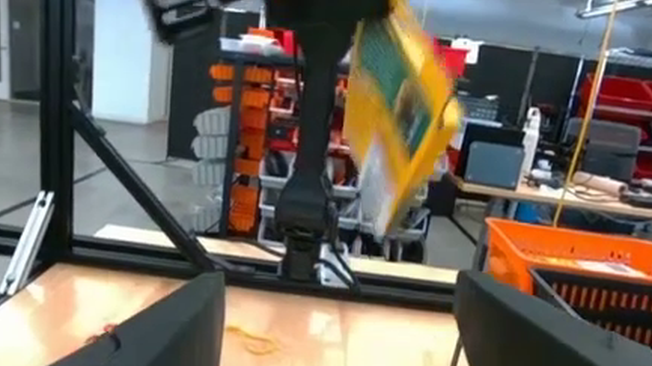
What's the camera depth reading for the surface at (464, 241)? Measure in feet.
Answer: 12.1
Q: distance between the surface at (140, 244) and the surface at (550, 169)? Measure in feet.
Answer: 8.5
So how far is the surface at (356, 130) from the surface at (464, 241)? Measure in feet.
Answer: 11.8
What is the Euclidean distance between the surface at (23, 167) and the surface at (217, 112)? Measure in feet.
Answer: 5.1
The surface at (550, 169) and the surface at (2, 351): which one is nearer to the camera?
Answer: surface at (2, 351)
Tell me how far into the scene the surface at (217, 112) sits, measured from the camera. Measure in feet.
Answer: 10.3
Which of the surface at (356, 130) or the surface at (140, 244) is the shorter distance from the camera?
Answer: surface at (356, 130)
